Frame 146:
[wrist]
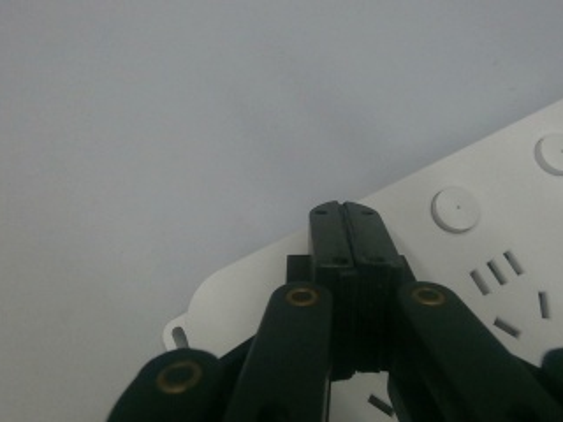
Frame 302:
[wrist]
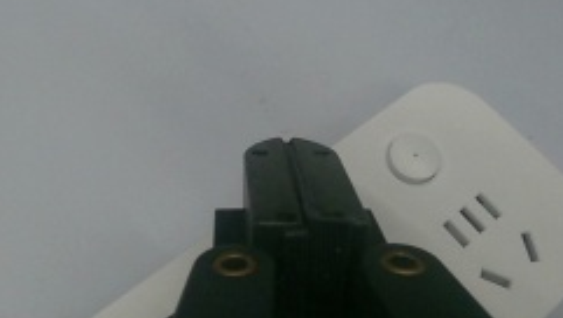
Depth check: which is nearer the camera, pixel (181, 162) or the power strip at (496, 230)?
The power strip at (496, 230)
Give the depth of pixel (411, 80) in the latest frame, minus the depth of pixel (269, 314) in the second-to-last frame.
130 millimeters
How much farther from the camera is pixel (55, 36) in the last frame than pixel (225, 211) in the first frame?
36 millimeters
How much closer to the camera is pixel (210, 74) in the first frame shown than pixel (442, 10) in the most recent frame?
43 millimeters
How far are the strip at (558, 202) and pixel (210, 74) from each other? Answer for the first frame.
About 141 millimeters
